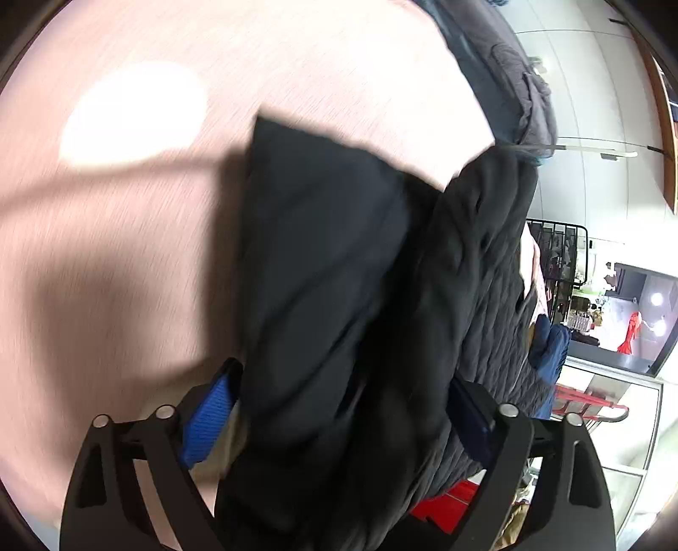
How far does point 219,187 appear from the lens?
0.092m

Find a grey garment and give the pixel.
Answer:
[509,76]

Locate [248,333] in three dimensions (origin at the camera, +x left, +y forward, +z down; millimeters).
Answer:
(34, 94, 19)

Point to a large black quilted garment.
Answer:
(339, 276)

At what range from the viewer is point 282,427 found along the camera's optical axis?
0.305 feet

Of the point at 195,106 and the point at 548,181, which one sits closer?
the point at 195,106

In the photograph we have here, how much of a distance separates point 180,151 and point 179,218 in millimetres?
27

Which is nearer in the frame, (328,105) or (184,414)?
(184,414)

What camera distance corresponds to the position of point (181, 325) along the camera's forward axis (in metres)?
0.091

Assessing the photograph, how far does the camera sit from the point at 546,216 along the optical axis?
1.156m

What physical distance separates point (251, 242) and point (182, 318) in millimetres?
42

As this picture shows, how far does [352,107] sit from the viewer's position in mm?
126

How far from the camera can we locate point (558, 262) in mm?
893

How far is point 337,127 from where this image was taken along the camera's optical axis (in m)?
0.123

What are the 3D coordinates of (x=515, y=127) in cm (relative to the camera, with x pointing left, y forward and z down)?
(-52.9, 53.7, -46.7)

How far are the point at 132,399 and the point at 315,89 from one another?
0.578ft

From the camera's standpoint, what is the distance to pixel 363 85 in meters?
0.128

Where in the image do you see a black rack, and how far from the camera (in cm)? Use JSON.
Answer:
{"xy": [559, 254], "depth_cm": 91.7}

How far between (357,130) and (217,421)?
160 mm

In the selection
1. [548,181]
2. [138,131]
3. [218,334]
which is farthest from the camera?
[548,181]
